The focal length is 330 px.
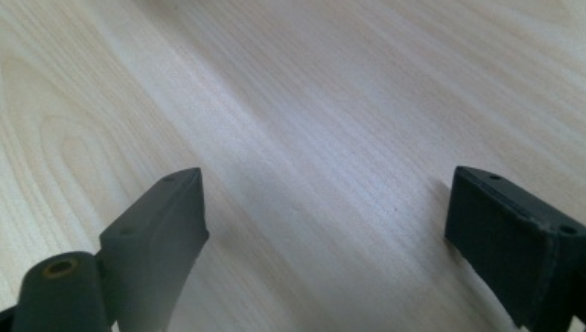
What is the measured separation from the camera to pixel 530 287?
6.4 cm

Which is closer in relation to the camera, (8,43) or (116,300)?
(116,300)

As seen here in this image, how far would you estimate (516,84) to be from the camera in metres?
0.115

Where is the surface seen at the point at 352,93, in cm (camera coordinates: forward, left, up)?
(12.0, -2.2, 2.6)

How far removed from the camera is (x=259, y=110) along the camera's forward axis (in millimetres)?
122

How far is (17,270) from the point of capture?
0.115m

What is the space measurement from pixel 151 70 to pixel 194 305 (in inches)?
3.55

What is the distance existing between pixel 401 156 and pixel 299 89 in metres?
0.044

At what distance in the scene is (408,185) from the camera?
0.110 meters

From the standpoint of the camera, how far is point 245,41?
0.430ft

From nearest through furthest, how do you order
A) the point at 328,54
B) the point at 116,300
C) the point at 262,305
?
the point at 116,300 < the point at 262,305 < the point at 328,54

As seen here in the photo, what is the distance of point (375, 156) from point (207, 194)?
5.9 cm

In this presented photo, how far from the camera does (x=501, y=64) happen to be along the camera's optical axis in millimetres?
117

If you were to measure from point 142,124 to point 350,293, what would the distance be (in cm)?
9.6

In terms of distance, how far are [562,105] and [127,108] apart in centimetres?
15.7

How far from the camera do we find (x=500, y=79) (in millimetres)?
116

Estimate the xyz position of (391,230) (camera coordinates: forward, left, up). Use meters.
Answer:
(0.106, -0.032, -0.021)

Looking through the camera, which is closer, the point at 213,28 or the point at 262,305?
the point at 262,305

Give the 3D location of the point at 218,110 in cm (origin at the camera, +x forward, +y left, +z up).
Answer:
(12.4, 2.8, 2.1)

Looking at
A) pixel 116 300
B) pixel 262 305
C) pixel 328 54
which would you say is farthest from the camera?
pixel 328 54

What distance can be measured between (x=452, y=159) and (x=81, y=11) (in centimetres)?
16.4

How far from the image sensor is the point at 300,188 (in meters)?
0.113

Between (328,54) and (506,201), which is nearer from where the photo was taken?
(506,201)
